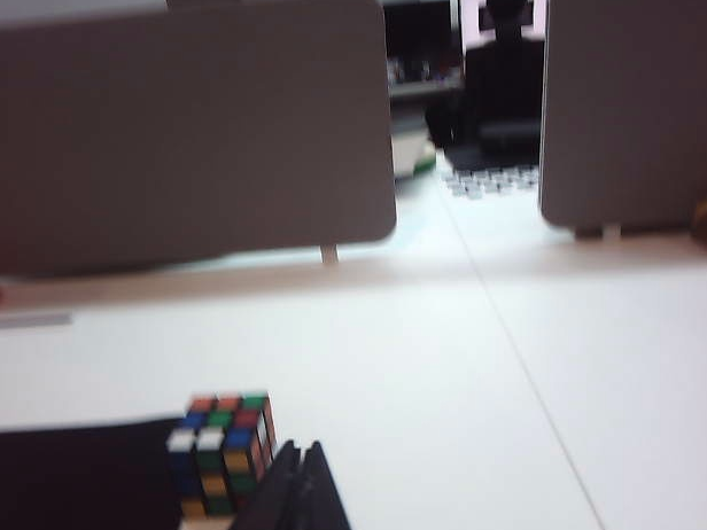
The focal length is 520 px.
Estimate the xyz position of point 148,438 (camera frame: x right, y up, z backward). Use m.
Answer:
(-0.169, -0.143, -0.434)

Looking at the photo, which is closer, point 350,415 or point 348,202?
point 350,415

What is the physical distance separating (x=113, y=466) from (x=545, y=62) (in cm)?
63.6

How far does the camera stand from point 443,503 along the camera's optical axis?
35.0cm

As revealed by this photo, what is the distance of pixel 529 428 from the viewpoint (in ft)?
1.33

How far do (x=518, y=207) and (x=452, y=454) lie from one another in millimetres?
629

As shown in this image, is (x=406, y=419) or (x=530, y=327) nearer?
(x=406, y=419)

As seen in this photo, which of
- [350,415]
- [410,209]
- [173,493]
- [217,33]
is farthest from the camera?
[410,209]

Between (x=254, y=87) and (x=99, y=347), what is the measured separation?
362mm

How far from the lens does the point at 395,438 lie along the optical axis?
41.0 cm

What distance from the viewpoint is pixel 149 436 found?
1.433 ft

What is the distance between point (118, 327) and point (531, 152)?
975 millimetres

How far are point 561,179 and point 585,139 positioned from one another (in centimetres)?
5.8

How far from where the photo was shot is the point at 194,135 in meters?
0.69

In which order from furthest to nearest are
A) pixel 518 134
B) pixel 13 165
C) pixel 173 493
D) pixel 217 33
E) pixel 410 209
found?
pixel 518 134
pixel 410 209
pixel 13 165
pixel 217 33
pixel 173 493

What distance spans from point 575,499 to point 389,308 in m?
0.31

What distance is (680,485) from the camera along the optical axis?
0.34 m

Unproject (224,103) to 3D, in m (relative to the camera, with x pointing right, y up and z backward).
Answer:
(-0.166, 0.207, -0.670)

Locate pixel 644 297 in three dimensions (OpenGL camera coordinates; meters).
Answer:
(0.322, -0.036, -0.580)

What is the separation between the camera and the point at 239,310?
0.65m

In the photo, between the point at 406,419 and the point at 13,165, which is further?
the point at 13,165

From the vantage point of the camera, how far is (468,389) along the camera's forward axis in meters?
0.46

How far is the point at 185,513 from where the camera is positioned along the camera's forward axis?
35.6cm
